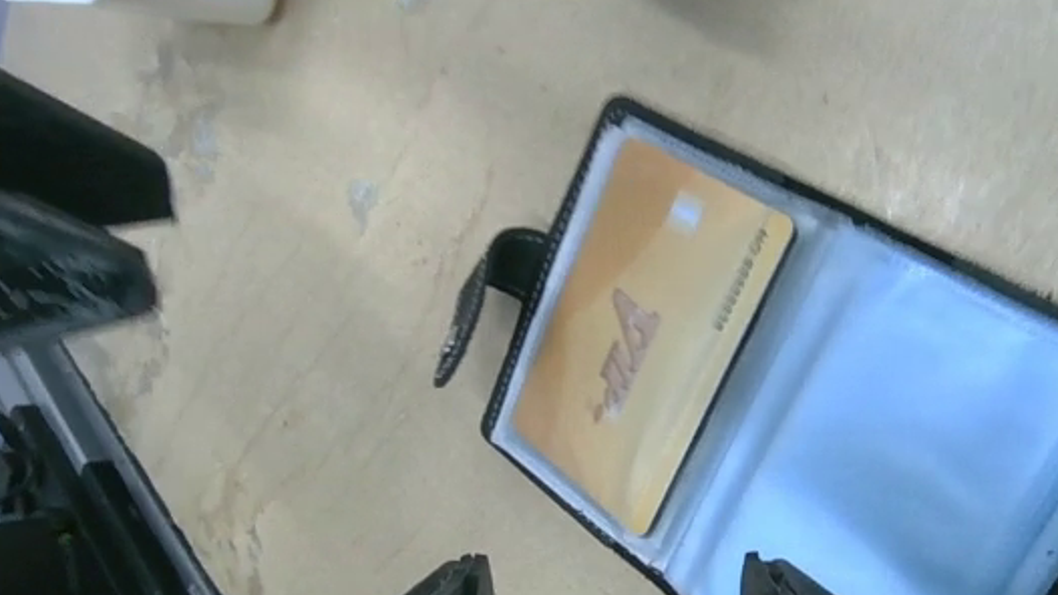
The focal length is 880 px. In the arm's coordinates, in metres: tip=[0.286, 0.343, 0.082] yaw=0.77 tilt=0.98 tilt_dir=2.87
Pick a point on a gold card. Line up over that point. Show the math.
Gold card: pixel (686, 242)
Where the gripper would land: (777, 497)
Gap right in the picture ≈ -0.023 m
Gap up in the picture ≈ 0.058 m
Picture right, in the arm's axes = (cos(yaw), sin(yaw)) = (cos(0.77), sin(0.77)) = (0.718, 0.696)
Picture up, in the arm's axes = (-sin(yaw), cos(yaw)) = (-0.696, 0.718)
Move = gap right * picture right + gap up * picture up = -0.023 * (0.718, 0.696) + 0.058 * (-0.696, 0.718) = (-0.057, 0.026) m
Goal = tip + move = (0.286, 0.343) + (-0.057, 0.026) = (0.229, 0.369) m
Length of the move = sqrt((-0.057)^2 + 0.026^2) = 0.063 m
Lined up before the move (within 0.02 m)? 0.063 >= 0.02, so no
